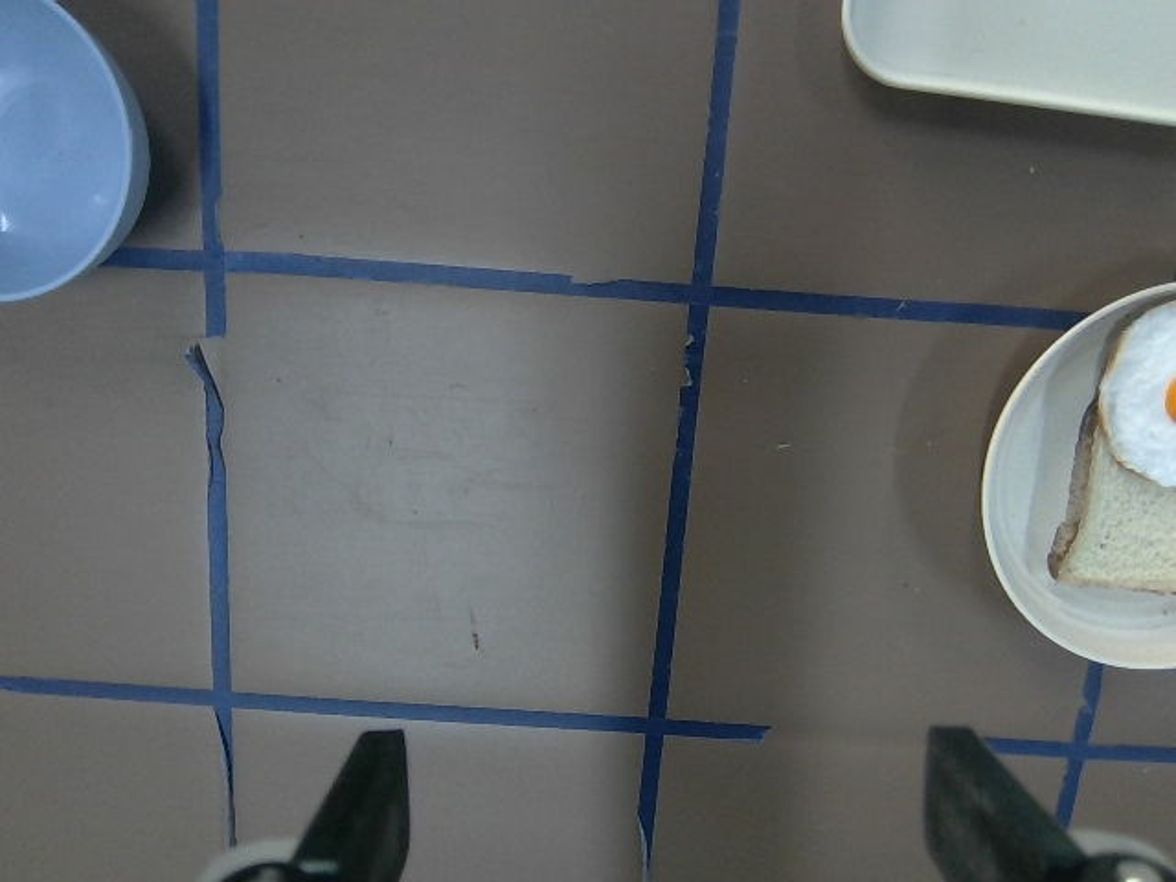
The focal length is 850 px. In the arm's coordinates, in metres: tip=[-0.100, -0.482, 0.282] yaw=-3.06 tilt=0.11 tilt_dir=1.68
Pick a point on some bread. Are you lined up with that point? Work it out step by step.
Bread: at (1116, 533)
Where the gripper would land: (615, 436)
Offset right in the picture ≈ 0.254 m
Offset up in the picture ≈ -0.049 m
Picture right, in the arm's axes = (cos(yaw), sin(yaw)) = (cos(-3.06), sin(-3.06)) = (-0.997, -0.082)
Picture up, in the arm's axes = (-sin(yaw), cos(yaw)) = (0.082, -0.997)
Move = offset right * picture right + offset up * picture up = 0.254 * (-0.997, -0.082) + (-0.049) * (0.082, -0.997) = (-0.257, 0.028) m
Target = tip + move = (-0.100, -0.482) + (-0.257, 0.028) = (-0.357, -0.454) m
Distance to move = sqrt((-0.257)^2 + 0.028^2) = 0.259 m
Lined up (within 0.02 m)? 0.259 >= 0.02, so no
